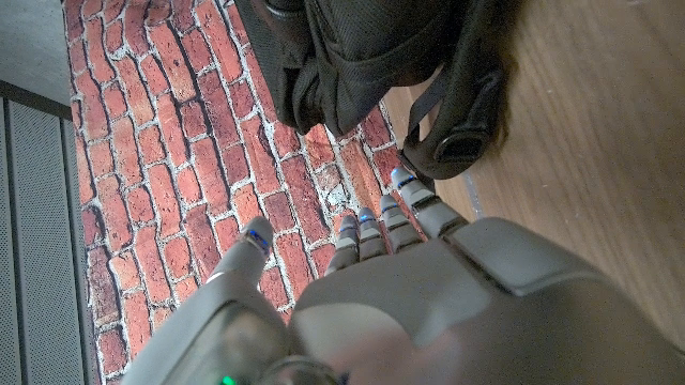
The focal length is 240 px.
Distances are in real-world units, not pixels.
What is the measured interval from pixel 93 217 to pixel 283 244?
1.642 feet

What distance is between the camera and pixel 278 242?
1.819 ft

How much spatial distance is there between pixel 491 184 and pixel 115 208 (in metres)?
0.81

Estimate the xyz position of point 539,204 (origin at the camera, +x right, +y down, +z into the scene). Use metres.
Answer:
(0.134, 0.004, 0.157)

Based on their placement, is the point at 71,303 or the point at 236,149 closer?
the point at 236,149

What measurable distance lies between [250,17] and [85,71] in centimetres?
72.8

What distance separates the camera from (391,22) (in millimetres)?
106

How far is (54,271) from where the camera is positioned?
1.08 m

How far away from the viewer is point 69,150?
4.091 feet

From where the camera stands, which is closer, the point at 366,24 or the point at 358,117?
the point at 366,24

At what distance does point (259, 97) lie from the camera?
0.59 meters

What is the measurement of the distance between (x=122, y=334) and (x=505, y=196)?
2.633 feet

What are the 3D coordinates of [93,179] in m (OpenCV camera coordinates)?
(-0.634, -0.046, 0.620)

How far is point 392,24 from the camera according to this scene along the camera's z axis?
0.11 metres

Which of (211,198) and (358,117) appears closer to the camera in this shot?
(358,117)

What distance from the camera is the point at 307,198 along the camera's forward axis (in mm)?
552

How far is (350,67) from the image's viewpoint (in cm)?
13.0

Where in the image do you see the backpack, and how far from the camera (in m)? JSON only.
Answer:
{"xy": [364, 54], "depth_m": 0.119}
